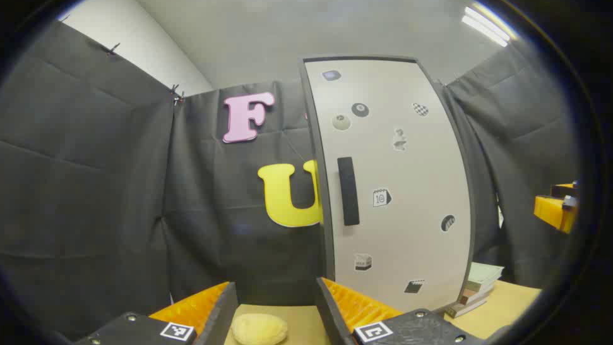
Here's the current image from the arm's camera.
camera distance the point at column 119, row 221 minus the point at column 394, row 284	17.3 centimetres
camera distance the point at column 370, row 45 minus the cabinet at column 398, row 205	154.1 centimetres
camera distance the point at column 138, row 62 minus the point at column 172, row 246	18.3 centimetres
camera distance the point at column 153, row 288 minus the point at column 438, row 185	18.2 centimetres
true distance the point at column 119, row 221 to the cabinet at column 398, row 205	98.1 centimetres
